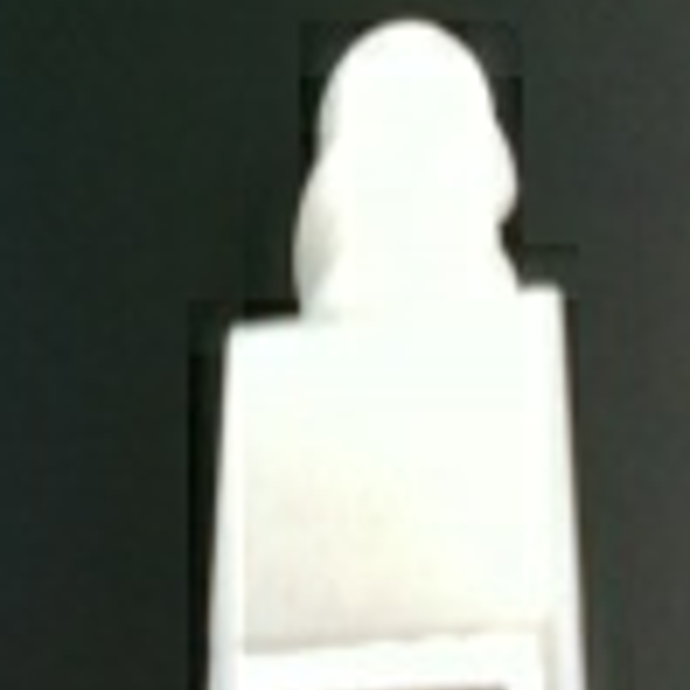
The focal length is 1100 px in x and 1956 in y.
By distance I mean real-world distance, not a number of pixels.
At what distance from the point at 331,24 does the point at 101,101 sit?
0.120 ft

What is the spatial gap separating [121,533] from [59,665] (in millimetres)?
12

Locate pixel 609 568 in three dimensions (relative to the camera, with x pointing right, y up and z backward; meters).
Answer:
(0.029, -0.014, -0.120)

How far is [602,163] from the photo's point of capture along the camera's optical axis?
5.46 inches

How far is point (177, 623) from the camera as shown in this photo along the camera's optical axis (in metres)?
0.13

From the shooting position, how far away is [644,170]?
5.38 inches

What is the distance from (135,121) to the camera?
0.539 feet

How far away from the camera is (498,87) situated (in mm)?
148

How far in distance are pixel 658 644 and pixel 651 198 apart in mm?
34

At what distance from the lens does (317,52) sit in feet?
0.52

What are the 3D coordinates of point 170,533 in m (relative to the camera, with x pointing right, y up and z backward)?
(-0.022, -0.013, -0.137)

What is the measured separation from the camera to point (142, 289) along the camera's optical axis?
152 mm

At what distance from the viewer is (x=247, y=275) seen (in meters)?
0.15

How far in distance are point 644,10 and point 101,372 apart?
7.7cm

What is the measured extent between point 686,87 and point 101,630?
0.08 m

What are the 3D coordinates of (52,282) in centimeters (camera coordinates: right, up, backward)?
(-4.2, 0.5, -15.8)

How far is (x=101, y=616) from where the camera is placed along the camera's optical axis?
0.14m
